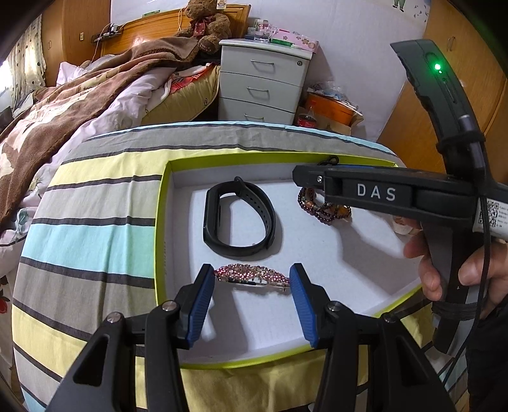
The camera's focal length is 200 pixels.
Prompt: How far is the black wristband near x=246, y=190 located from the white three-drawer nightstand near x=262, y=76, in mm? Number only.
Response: 803

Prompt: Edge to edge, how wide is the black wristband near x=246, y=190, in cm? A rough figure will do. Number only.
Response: 5

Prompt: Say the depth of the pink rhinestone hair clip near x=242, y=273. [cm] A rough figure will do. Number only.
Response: 12

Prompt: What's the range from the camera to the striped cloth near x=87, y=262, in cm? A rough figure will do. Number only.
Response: 12

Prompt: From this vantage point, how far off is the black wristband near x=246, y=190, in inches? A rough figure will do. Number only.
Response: 6

